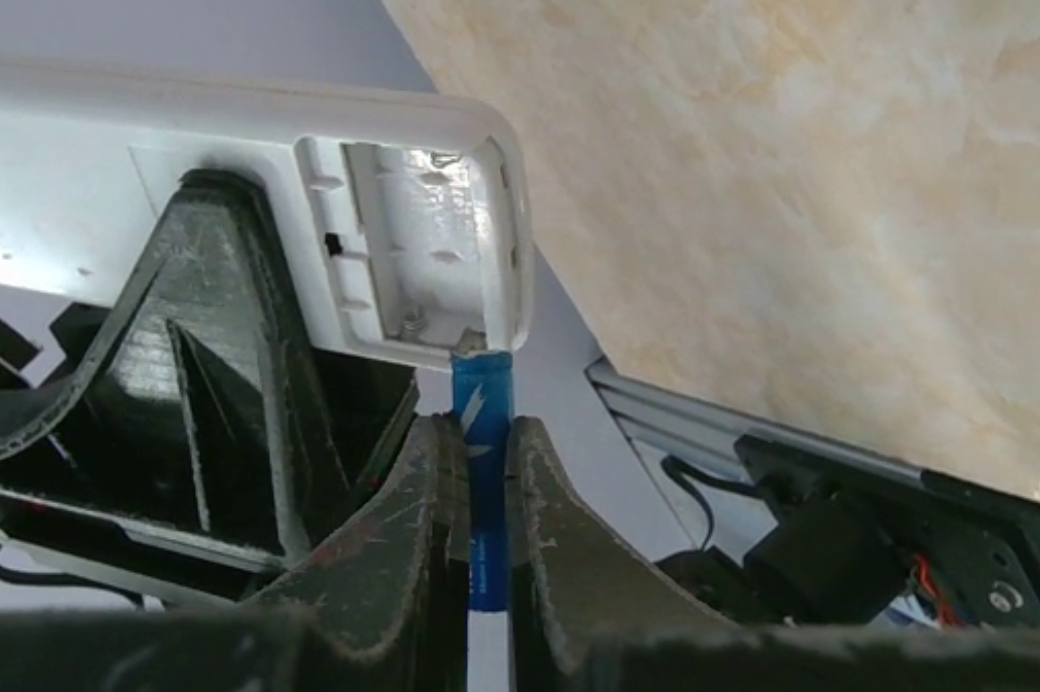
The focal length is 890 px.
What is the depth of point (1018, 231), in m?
0.265
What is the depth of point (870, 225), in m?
0.321
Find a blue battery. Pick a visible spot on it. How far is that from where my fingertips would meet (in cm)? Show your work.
Where the fingertips would meet: pixel (489, 427), depth ≈ 14.9 cm
Blue battery: pixel (478, 369), depth ≈ 14.0 cm
Forward = object depth − fingertip depth = 14.0 − 14.9 = -0.9 cm
Right of the fingertips ≈ -0.1 cm
Down from the fingertips ≈ -1.0 cm
Total distance = √(forward² + right² + down²) = √((-0.9)² + (-0.1)² + (-1.0)²) = 1.3 cm
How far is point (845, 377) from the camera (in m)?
0.403
